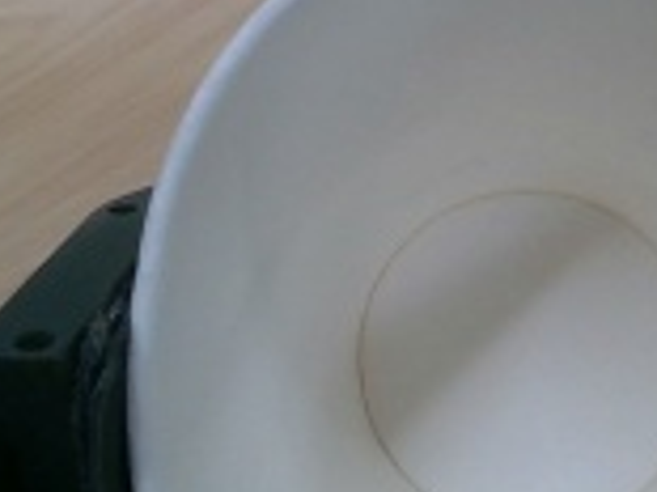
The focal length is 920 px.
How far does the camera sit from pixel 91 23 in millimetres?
221

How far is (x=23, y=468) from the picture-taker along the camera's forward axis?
7.0cm

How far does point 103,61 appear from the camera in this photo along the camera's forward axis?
216 millimetres

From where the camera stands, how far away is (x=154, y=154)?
0.675 feet

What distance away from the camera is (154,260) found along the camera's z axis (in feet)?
0.245

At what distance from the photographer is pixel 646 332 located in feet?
0.338

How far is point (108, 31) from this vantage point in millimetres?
219

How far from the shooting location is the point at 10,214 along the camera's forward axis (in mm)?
200

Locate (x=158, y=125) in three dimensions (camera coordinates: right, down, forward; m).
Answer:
(-0.037, -0.027, 0.209)

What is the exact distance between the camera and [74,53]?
8.56 inches
